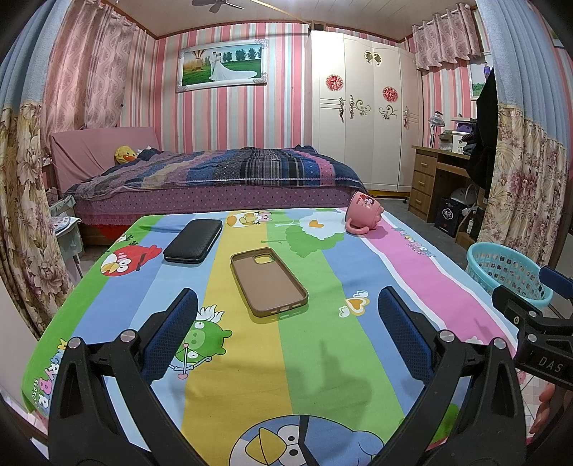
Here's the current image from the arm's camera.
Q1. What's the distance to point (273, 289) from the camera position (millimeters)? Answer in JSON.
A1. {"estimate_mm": 296}

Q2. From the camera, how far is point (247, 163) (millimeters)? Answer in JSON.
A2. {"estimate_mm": 1238}

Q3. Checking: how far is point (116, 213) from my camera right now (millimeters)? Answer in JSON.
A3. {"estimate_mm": 1151}

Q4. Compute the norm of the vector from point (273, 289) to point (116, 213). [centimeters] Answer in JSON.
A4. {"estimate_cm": 141.0}

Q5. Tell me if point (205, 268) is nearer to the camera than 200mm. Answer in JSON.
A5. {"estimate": false}

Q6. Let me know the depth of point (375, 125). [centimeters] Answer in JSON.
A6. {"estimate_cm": 238.5}

